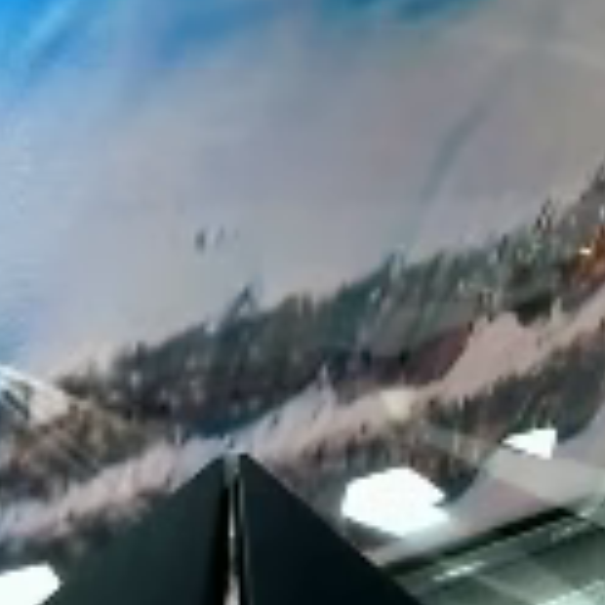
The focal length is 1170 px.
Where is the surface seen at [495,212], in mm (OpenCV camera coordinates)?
(61, -29, 376)

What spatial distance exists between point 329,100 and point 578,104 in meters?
0.11

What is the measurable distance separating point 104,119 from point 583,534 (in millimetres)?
327

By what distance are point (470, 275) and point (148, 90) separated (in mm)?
148

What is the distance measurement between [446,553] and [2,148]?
26.0 centimetres

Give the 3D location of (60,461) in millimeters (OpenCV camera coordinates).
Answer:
(-62, 41, 299)

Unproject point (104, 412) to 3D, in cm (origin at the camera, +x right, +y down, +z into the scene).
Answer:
(-5.1, 2.9, 30.2)

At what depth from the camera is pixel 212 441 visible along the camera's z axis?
333mm

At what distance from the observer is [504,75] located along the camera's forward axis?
0.35 m

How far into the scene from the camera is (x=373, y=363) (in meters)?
0.37

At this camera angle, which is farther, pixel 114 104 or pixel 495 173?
pixel 495 173

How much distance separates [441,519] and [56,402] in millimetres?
188

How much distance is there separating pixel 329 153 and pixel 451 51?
48 millimetres

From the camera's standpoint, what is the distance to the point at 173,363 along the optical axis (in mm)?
311

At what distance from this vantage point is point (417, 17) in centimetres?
31.8

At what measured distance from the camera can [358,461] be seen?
38.3 cm

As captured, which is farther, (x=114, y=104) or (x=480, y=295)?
(x=480, y=295)

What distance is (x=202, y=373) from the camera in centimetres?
31.9

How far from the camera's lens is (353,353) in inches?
14.12

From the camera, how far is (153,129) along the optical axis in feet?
0.91

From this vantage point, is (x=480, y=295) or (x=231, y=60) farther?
(x=480, y=295)
